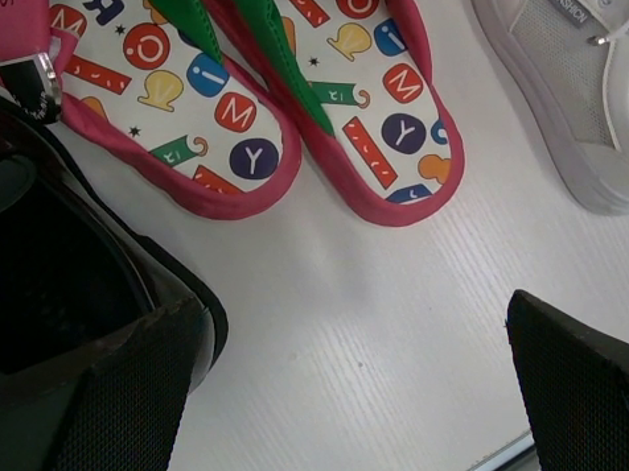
From where this photo was taken, how far away is the surface at (435, 338)? Reply in plain English.
Answer: Roughly 0.339 metres.
How far off is the surface at (175, 351) from the surface at (288, 312)? Reply in plain English.
Answer: 0.204 metres or so.
Find the distance between the black dress shoe at (38, 280) and the camera. Reply in plain English.
Answer: 0.291 metres.
How far does the camera sit from the surface at (288, 312)? Reply in plain English.
Answer: Roughly 0.332 metres from the viewpoint.
